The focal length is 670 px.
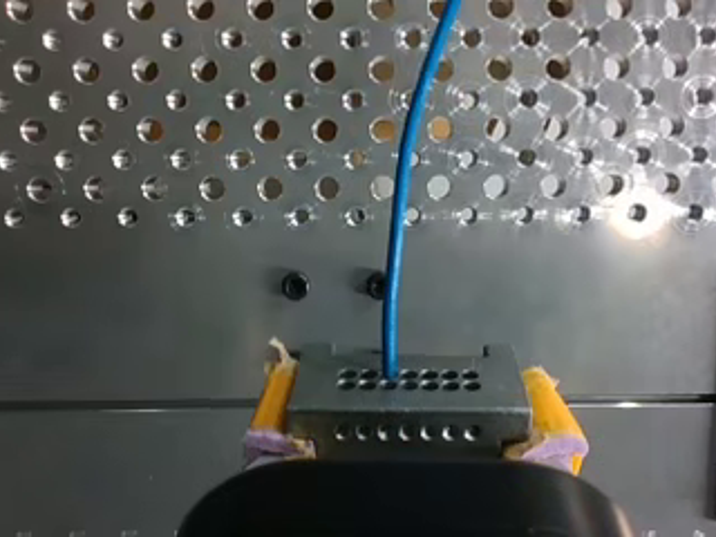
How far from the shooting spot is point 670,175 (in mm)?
232

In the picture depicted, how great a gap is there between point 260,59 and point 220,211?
5.4cm

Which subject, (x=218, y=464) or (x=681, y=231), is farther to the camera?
(x=218, y=464)

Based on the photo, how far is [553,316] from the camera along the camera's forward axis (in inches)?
9.51

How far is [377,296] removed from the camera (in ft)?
0.789

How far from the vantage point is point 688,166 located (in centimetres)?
23.1

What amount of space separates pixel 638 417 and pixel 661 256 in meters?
0.061

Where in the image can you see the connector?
[417, 415]

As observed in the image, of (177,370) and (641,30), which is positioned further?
(177,370)

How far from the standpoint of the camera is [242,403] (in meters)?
0.253

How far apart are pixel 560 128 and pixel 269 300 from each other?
12.0cm

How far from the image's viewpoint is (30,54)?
237mm

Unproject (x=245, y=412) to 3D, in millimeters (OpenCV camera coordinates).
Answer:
(-42, 54, 253)

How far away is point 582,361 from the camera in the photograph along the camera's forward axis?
0.799 ft

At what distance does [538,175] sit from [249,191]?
102 millimetres

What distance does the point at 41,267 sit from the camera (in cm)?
24.9

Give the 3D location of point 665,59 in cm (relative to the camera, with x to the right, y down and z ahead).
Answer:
(10.5, -7.1, 22.6)
